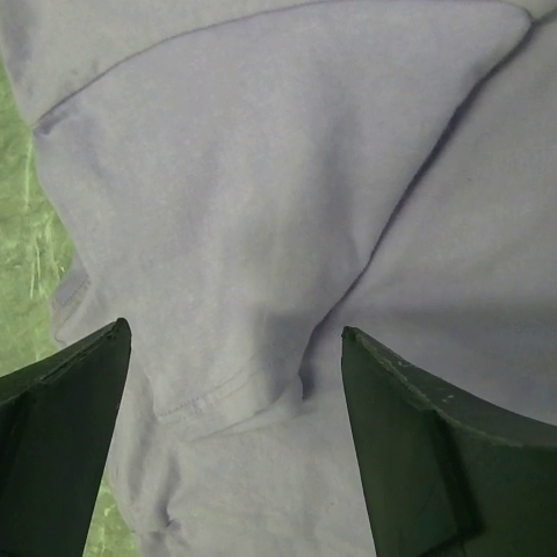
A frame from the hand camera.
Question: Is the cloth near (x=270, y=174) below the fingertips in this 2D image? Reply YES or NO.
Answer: NO

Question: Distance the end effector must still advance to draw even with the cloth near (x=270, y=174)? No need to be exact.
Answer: 0.06 meters

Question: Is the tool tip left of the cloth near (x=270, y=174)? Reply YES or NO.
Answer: YES

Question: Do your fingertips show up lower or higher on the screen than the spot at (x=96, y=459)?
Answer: higher

